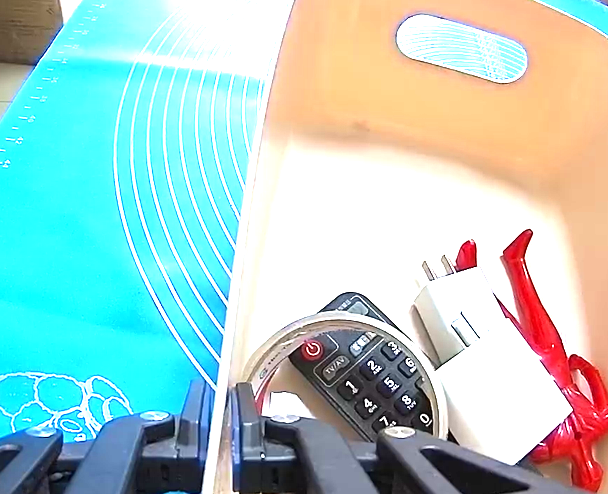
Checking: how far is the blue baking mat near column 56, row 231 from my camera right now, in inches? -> 10.0 inches
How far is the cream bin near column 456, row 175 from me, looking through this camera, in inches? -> 12.6 inches
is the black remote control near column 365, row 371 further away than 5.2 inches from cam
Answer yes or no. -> yes
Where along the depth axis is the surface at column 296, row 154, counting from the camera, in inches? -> 11.8 inches
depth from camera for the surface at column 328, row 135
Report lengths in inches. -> 12.3 inches
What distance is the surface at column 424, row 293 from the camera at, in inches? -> 10.0 inches
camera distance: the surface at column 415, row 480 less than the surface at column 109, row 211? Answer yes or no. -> yes
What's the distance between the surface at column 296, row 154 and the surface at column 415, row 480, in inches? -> 9.7 inches
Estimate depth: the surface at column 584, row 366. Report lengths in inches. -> 9.5 inches
